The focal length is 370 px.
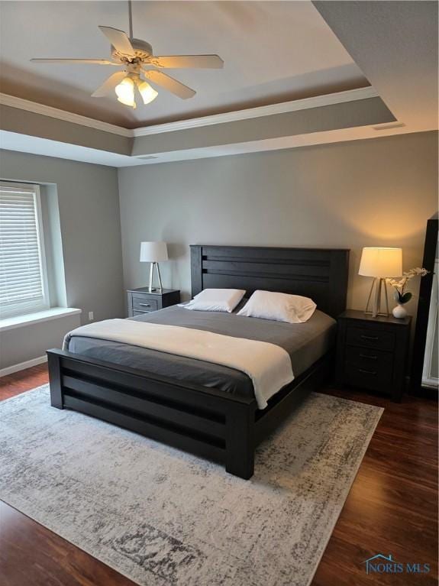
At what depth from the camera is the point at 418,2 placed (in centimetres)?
128

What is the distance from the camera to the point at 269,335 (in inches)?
123

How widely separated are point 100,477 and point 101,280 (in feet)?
11.0

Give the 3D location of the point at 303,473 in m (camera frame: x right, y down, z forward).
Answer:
(0.53, 1.14, 2.35)

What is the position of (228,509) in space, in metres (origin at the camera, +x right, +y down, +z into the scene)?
(0.05, 1.20, 2.05)

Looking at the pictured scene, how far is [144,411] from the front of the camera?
8.77 feet

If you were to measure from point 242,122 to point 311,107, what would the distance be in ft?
2.30

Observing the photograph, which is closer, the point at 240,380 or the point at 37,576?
the point at 37,576

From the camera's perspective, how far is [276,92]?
340cm

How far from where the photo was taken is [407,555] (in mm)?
1782

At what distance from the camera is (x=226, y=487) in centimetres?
222

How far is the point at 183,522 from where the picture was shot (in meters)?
1.97

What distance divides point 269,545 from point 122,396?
143 centimetres

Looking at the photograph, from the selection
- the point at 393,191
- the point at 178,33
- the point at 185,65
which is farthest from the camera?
the point at 393,191

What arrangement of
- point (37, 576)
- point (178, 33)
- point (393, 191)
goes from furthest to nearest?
point (393, 191) > point (178, 33) > point (37, 576)

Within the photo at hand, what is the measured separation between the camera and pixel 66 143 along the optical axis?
3689 millimetres

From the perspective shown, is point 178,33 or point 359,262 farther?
point 359,262

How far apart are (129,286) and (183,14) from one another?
3.75 m

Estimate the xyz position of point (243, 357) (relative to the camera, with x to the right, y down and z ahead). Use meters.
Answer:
(0.16, 0.44, 2.56)

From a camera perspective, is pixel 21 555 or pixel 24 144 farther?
pixel 24 144

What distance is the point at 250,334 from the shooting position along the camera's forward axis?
126 inches

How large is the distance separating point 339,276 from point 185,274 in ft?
6.82

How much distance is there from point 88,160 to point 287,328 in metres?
3.32
